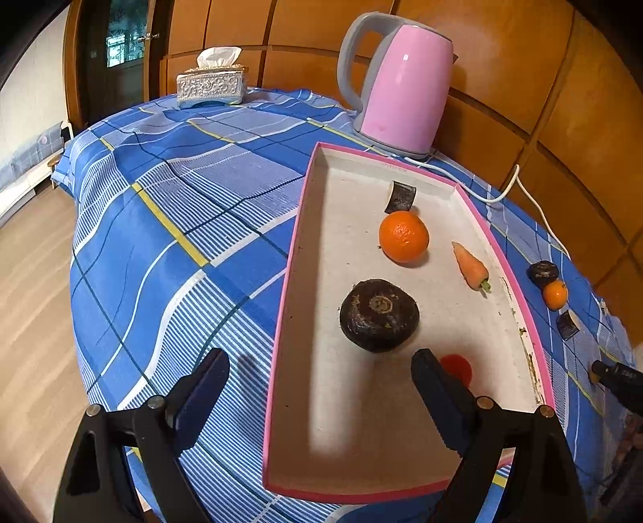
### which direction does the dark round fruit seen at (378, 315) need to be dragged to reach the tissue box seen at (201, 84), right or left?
left

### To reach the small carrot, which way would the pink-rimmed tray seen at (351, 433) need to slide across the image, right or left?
right

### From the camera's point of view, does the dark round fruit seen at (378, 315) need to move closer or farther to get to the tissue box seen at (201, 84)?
farther

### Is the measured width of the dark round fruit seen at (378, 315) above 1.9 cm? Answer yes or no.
yes

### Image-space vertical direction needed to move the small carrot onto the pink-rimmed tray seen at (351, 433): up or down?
down

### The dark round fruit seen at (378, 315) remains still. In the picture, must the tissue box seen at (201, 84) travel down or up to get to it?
down

